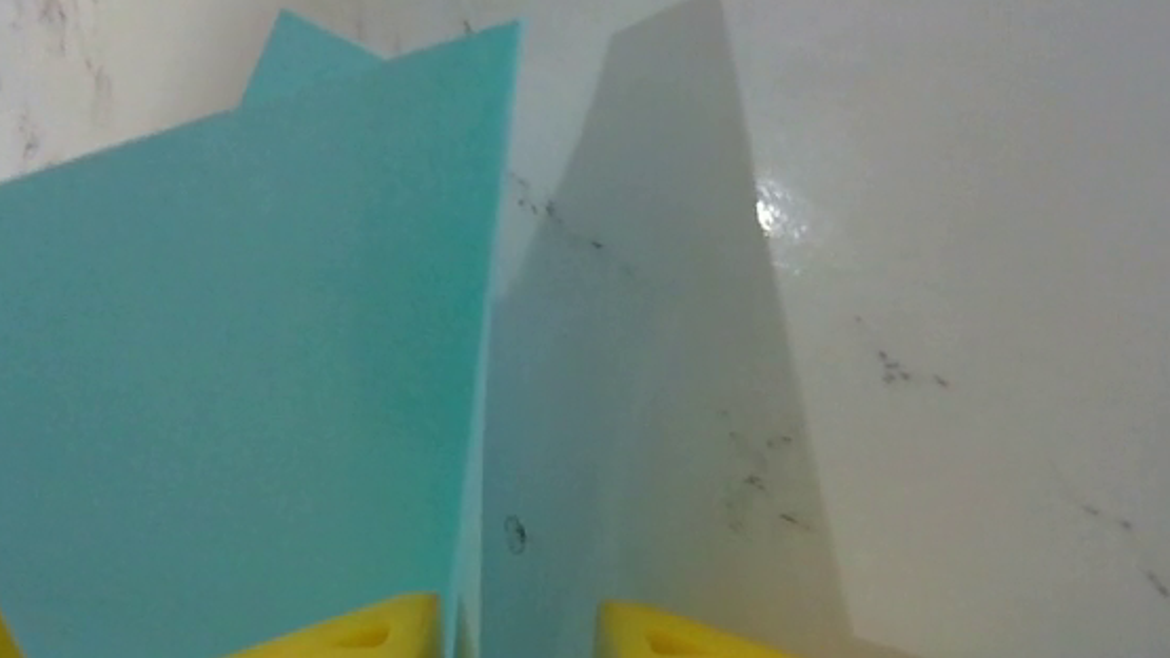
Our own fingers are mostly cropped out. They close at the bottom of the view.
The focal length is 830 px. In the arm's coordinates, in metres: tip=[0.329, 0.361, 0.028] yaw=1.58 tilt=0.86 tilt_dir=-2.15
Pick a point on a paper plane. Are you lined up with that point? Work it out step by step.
Paper plane: at (222, 376)
Going straight down, the gripper lands at: (603, 608)
Gap right in the picture ≈ -0.035 m
Gap up in the picture ≈ 0.028 m
Picture right, in the arm's axes = (cos(yaw), sin(yaw)) = (cos(1.58), sin(1.58)) = (-0.009, 1.000)
Picture up, in the arm's axes = (-sin(yaw), cos(yaw)) = (-1.000, -0.009)
Move = gap right × picture right + gap up × picture up = -0.035 × (-0.009, 1.000) + 0.028 × (-1.000, -0.009) = (-0.028, -0.035) m
Target = tip + move = (0.329, 0.361) + (-0.028, -0.035) = (0.301, 0.326) m
Length of the move = √((-0.028)² + (-0.035)²) = 0.045 m
Lined up (within 0.02 m)? 0.045 ≥ 0.02, so no
